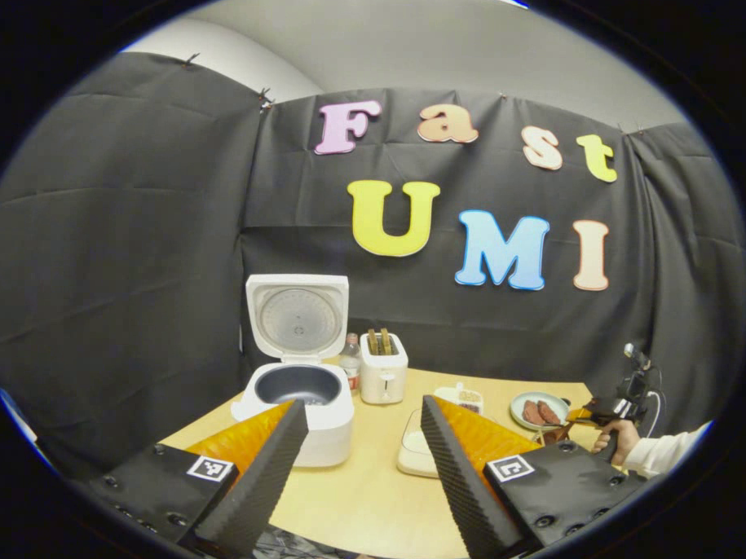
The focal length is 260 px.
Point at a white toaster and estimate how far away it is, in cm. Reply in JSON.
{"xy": [383, 374], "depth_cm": 72.9}
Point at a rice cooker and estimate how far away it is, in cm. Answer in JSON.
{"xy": [328, 425], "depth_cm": 41.0}
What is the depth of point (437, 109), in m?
0.862
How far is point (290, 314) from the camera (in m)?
0.647
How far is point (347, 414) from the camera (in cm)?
43.7
